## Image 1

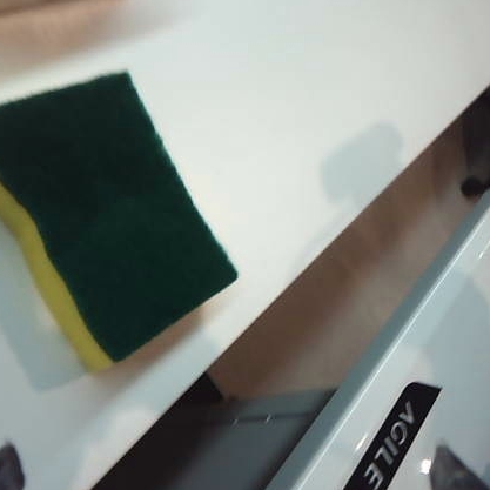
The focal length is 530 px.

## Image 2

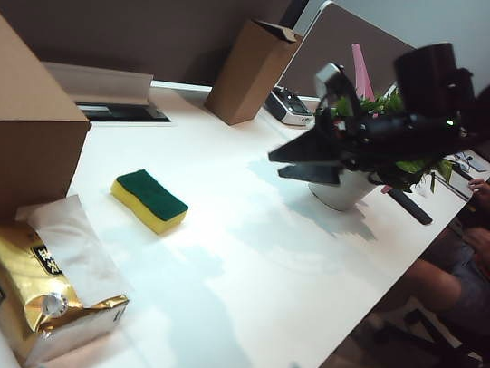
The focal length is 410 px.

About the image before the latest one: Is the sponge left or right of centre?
Left.
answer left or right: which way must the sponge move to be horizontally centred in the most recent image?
Right.
